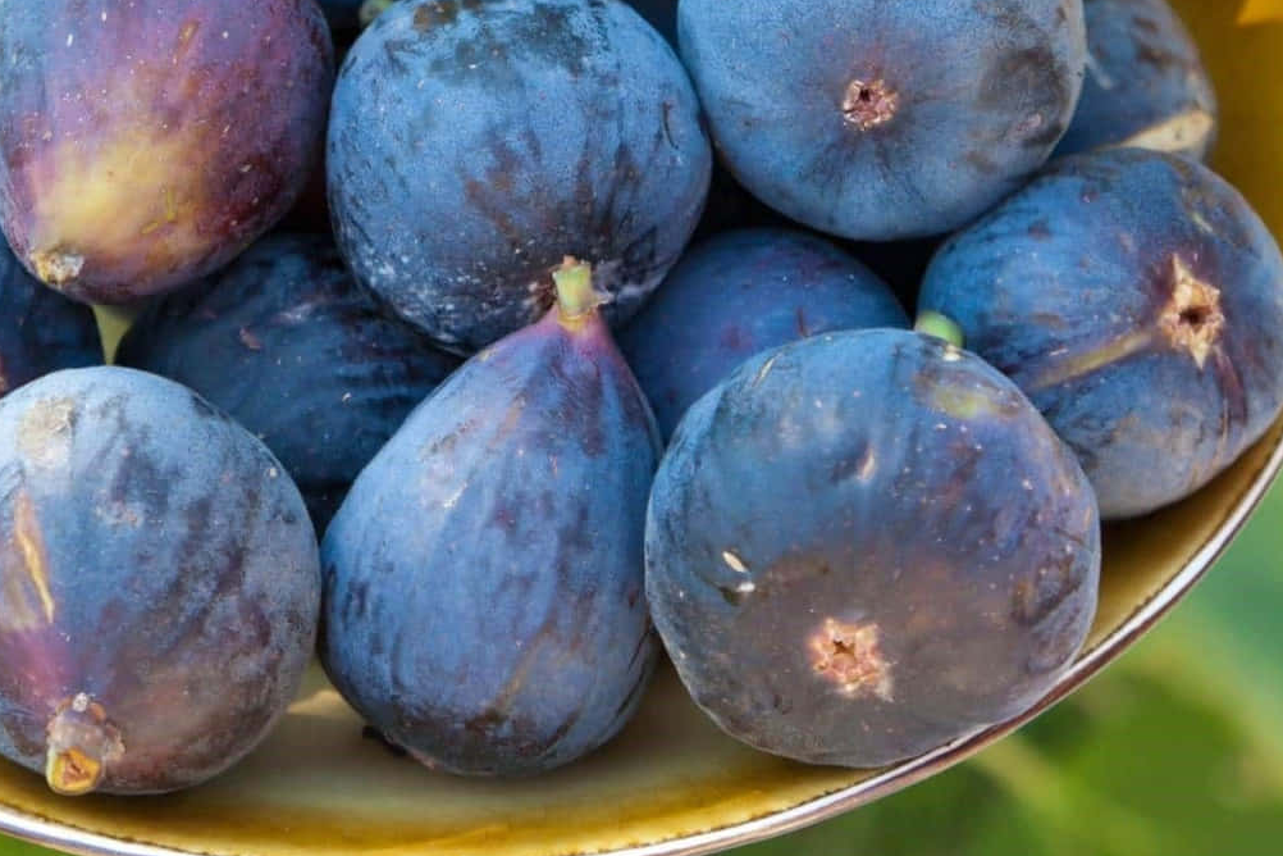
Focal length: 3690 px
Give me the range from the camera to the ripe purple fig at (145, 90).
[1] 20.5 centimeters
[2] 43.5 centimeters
2
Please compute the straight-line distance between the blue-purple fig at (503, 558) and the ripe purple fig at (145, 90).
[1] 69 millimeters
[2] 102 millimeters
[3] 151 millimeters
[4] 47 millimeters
1
